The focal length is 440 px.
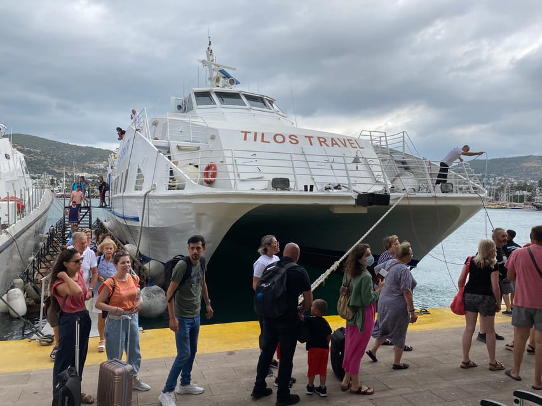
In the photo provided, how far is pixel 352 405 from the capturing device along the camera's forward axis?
12.4 ft

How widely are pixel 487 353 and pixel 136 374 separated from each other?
12.9 feet

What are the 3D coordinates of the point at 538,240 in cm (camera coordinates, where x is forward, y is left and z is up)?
(414, -251, -35)

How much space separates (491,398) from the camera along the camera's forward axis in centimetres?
390

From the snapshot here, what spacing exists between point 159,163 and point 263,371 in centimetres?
656

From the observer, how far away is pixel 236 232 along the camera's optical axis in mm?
13891

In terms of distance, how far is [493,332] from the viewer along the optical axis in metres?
4.61

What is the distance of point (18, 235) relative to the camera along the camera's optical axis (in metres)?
11.8

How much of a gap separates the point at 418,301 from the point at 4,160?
1615 cm

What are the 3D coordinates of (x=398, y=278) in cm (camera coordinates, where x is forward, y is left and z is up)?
(450, -129, -77)

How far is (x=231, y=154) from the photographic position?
898 centimetres

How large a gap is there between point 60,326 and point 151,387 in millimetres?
1041

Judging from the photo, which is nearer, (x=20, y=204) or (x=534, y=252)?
(x=534, y=252)

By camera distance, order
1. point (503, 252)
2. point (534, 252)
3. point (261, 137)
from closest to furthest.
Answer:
point (534, 252) < point (503, 252) < point (261, 137)

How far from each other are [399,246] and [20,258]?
433 inches

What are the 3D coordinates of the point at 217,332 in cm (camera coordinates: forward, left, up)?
(594, 72, -174)

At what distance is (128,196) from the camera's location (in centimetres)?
1239

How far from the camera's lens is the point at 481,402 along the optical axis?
2.76 m

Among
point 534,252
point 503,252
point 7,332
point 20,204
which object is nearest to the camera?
point 534,252

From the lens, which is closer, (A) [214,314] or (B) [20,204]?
(A) [214,314]

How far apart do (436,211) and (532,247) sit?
6297 mm

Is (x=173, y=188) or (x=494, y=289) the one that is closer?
(x=494, y=289)

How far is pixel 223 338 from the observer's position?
5664mm
